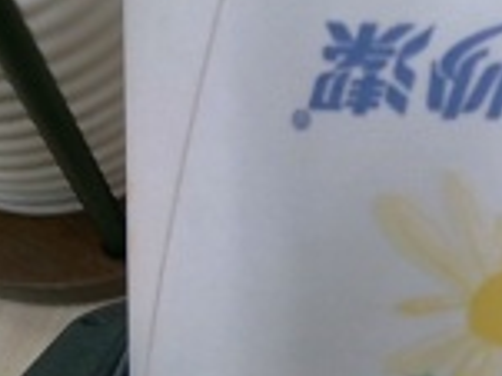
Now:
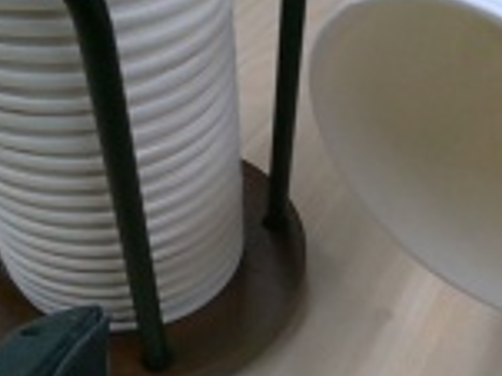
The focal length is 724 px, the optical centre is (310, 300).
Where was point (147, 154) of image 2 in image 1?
out of view
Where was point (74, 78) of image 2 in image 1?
out of view
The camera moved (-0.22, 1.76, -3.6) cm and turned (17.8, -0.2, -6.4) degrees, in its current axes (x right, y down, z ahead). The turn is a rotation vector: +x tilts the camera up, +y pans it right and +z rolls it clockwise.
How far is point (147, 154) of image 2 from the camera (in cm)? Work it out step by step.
Match in image 1: out of view, so can't triangulate
Estimated depth ≈ 16.2 cm
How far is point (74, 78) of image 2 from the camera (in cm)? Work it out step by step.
Match in image 1: out of view, so can't triangulate
Estimated depth ≈ 14.3 cm
